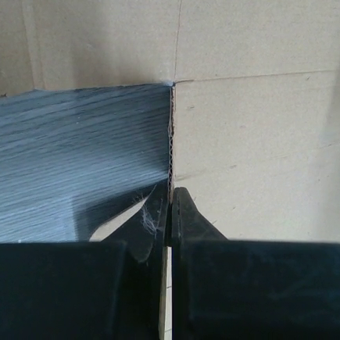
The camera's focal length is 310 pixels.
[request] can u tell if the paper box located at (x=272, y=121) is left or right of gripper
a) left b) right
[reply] b
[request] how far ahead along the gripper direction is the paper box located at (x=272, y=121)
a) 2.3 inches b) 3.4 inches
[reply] a
